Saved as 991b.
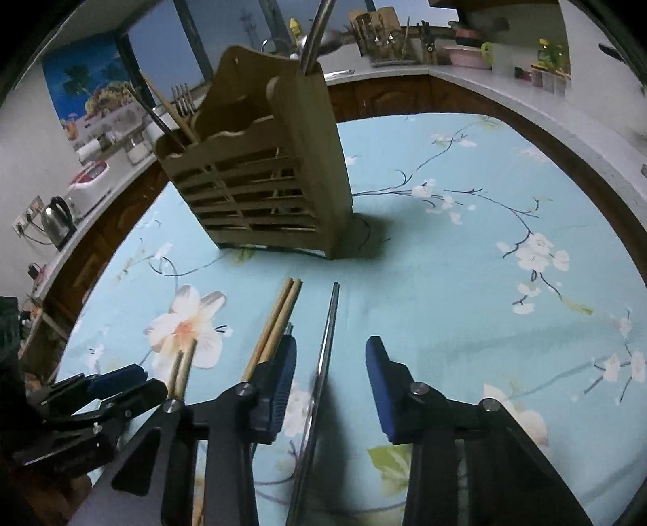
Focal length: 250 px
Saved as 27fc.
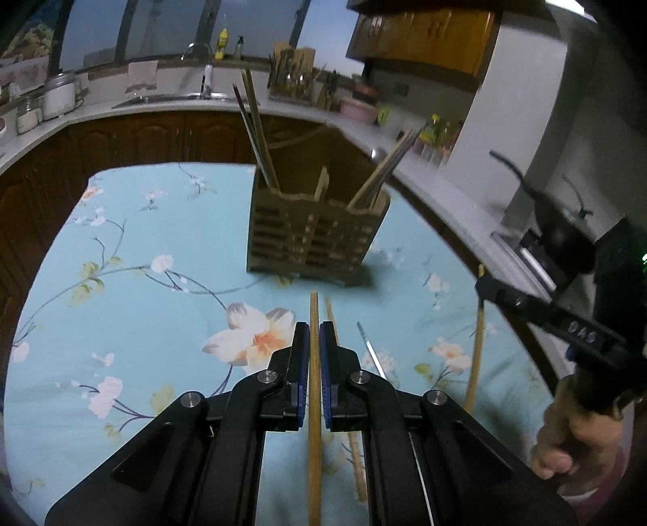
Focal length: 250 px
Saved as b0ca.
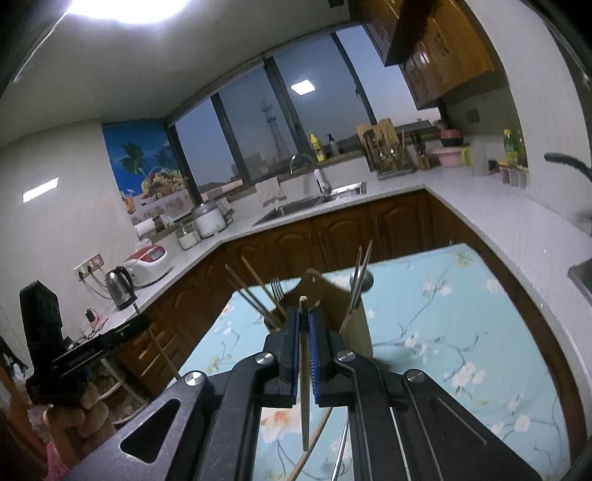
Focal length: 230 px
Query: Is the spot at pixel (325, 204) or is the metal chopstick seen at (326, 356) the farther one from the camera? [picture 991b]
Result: the spot at pixel (325, 204)
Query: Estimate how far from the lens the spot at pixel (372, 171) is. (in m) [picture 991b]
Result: 0.272 meters
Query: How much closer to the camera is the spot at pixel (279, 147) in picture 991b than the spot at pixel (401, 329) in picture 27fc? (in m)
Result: 0.171 meters
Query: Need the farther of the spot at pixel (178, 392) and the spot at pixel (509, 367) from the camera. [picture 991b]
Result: the spot at pixel (178, 392)
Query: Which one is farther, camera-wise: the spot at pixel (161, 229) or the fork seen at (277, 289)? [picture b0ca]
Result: the spot at pixel (161, 229)
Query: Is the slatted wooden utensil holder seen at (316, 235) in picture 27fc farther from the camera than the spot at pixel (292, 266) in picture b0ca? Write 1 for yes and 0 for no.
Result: 0
